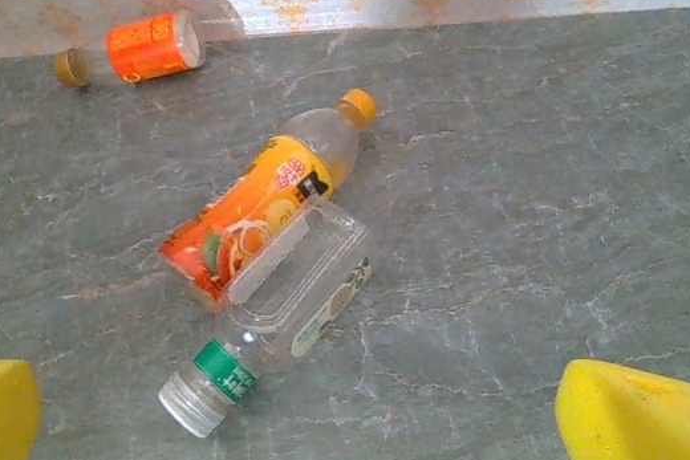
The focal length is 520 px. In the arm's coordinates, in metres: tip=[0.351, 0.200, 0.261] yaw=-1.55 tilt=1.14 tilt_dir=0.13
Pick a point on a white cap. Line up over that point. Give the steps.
White cap: pixel (193, 404)
Going straight down, the gripper lands: below the picture
Error right in the picture ≈ -0.109 m
Error up in the picture ≈ 0.058 m
Picture right, in the arm's axes = (cos(yaw), sin(yaw)) = (cos(-1.55), sin(-1.55)) = (0.021, -1.000)
Picture up, in the arm's axes = (-sin(yaw), cos(yaw)) = (1.000, 0.021)
Move = error right · picture right + error up · picture up = -0.109 · (0.021, -1.000) + 0.058 · (1.000, 0.021) = (0.056, 0.110) m
Goal = tip + move = (0.351, 0.200) + (0.056, 0.110) = (0.407, 0.310) m
Length of the move = √(0.056² + 0.110²) = 0.123 m
Lined up before moving (within 0.02 m)? 0.123 ≥ 0.02, so no
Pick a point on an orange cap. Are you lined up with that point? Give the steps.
Orange cap: pixel (358, 109)
Going straight down, the gripper lands: below the picture
Error right in the picture ≈ 0.005 m
Error up in the picture ≈ 0.277 m
Picture right, in the arm's axes = (cos(yaw), sin(yaw)) = (cos(-1.55), sin(-1.55)) = (0.021, -1.000)
Picture up, in the arm's axes = (-sin(yaw), cos(yaw)) = (1.000, 0.021)
Move = error right · picture right + error up · picture up = 0.005 · (0.021, -1.000) + 0.277 · (1.000, 0.021) = (0.277, 0.001) m
Goal = tip + move = (0.351, 0.200) + (0.277, 0.001) = (0.628, 0.201) m
Length of the move = √(0.277² + 0.001²) = 0.277 m
Lined up (within 0.02 m)? 0.277 ≥ 0.02, so no
